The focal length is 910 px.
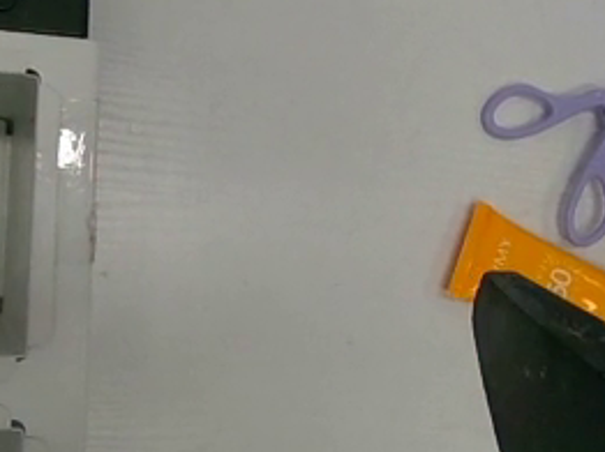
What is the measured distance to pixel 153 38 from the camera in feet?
1.22

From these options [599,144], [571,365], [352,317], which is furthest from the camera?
[599,144]

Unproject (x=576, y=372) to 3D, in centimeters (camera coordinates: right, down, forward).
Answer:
(3.2, 1.7, 10.9)

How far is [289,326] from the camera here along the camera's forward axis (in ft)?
1.28

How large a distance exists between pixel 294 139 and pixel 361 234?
0.05 meters

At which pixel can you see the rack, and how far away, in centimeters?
[68,111], 23.3 centimeters

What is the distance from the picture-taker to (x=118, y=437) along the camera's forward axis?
14.38 inches

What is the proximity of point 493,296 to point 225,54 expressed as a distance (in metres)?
0.26

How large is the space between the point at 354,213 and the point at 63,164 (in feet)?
0.62

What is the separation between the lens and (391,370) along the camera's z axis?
0.41m

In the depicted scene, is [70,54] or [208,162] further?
[208,162]

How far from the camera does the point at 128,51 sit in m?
0.37

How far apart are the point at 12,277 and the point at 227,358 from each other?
12.6 centimetres

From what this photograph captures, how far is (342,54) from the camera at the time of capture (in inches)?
15.78

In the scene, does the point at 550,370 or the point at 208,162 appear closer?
the point at 550,370

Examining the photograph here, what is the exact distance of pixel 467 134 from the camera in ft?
1.39

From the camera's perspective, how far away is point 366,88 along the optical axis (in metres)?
0.41

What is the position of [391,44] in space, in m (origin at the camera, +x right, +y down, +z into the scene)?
(0.040, -0.082, 0.409)

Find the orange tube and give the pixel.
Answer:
(543, 275)
